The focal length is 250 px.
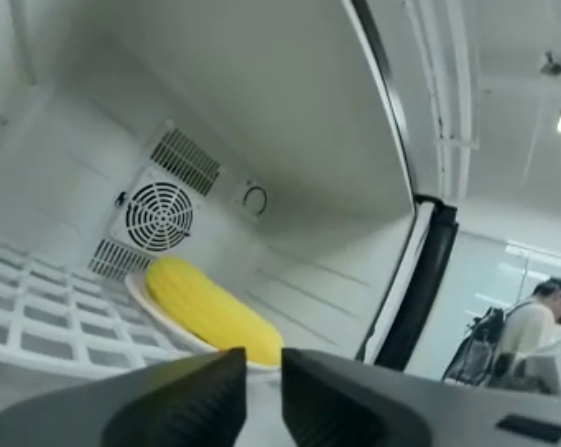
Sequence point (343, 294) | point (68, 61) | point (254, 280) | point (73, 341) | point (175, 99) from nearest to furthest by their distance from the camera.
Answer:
point (73, 341)
point (68, 61)
point (175, 99)
point (343, 294)
point (254, 280)

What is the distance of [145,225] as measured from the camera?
26.0 cm

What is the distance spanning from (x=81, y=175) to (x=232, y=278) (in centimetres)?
25.1

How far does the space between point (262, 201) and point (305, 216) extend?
0.07 meters

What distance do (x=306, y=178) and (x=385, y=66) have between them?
189 mm

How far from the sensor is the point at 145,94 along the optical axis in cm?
23.2

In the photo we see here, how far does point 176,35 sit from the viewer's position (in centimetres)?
17.7

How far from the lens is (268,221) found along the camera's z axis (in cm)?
40.7

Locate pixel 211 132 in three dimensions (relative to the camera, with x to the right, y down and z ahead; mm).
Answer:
(-88, -118, 302)

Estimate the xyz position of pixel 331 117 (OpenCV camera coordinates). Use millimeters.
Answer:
(46, -95, 211)

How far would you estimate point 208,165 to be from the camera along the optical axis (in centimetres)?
30.8

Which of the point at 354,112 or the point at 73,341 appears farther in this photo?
the point at 354,112

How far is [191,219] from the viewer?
12.00 inches

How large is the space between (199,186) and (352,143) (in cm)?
19.0

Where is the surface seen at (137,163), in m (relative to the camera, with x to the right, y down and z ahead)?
(-0.154, -0.066, 0.242)

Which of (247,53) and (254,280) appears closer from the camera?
(247,53)

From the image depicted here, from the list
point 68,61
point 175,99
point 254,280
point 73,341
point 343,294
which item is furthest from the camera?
point 254,280

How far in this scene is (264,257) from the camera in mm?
389

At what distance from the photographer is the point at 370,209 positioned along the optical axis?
326 mm

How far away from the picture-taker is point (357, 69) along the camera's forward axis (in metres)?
0.15

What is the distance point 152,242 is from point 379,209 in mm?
287

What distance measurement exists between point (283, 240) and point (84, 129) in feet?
0.97

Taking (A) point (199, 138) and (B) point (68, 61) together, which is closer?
(B) point (68, 61)
